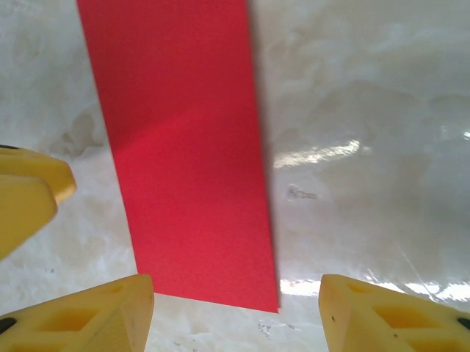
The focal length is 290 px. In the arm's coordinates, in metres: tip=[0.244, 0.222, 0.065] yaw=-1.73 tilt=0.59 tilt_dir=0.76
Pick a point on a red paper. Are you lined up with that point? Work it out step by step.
Red paper: at (172, 59)
Going straight down, the gripper lands at: (288, 239)
Error right in the picture ~ -0.067 m
Error up in the picture ~ 0.095 m
Picture right, in the arm's axes = (cos(yaw), sin(yaw)) = (cos(-1.73), sin(-1.73)) = (-0.159, -0.987)
Picture up, in the arm's axes = (-sin(yaw), cos(yaw)) = (0.987, -0.159)
Move = error right * picture right + error up * picture up = -0.067 * (-0.159, -0.987) + 0.095 * (0.987, -0.159) = (0.104, 0.051) m
Target = tip + move = (0.244, 0.222) + (0.104, 0.051) = (0.348, 0.273) m
Length of the move = sqrt(0.104**2 + 0.051**2) = 0.116 m
Lined up (within 0.02 m)? 0.116 >= 0.02, so no
